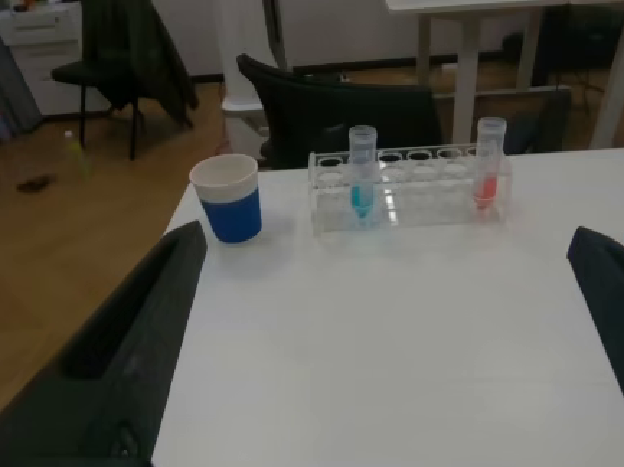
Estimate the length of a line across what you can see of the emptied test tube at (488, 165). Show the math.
Actual size ~ 10.6 cm
Edge pixels: (486, 208), (492, 116)
Apparent size = sqrt((492 - 486)**2 + (208 - 116)**2) = 92 px
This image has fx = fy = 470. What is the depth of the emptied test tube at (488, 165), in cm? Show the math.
Distance from the camera = focal length * actual size / apparent size = 470 * 10.6 / 92 = 54.2 cm
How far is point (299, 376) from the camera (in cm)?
41.3
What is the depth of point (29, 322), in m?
1.502
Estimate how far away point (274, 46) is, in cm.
196.5
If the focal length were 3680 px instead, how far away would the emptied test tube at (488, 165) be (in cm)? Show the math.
Distance from the camera = focal length * actual size / apparent size = 3680 * 10.6 / 92 = 424.0 cm
